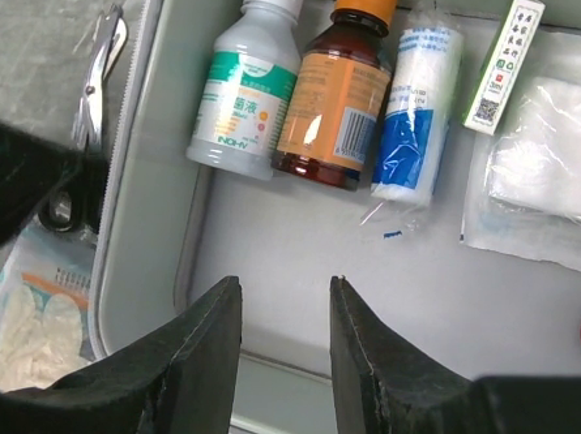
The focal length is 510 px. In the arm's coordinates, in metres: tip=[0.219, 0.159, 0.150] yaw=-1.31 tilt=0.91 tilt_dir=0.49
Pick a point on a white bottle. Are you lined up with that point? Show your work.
White bottle: pixel (256, 64)
Spot straight below the gripper: (362, 261)
Gap right in the image ≈ -0.044 m
Gap up in the image ≈ 0.097 m
Image right, in the arm's axes = (cos(yaw), sin(yaw)) = (cos(-1.31), sin(-1.31)) = (0.258, -0.966)
Image up, in the arm's axes = (-sin(yaw), cos(yaw)) = (0.966, 0.258)
Move = gap right · image right + gap up · image up = -0.044 · (0.258, -0.966) + 0.097 · (0.966, 0.258) = (0.082, 0.068) m
Target = tip + move = (0.219, 0.159) + (0.082, 0.068) = (0.301, 0.227) m
Length of the move = √(0.082² + 0.068²) = 0.107 m
Lined up (within 0.02 m)? 0.107 ≥ 0.02, so no
